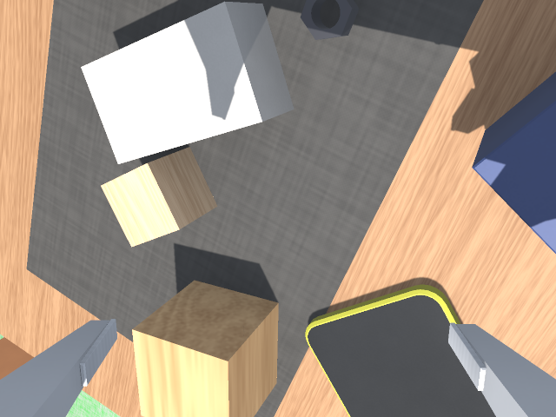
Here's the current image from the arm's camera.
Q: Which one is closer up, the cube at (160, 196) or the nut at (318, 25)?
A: It's the nut.
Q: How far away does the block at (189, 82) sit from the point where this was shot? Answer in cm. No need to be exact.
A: Estimated at 21 centimeters.
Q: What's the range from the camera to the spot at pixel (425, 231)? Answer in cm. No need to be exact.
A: It's about 22 centimeters away.
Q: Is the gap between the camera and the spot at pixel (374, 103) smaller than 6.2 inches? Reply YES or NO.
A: NO
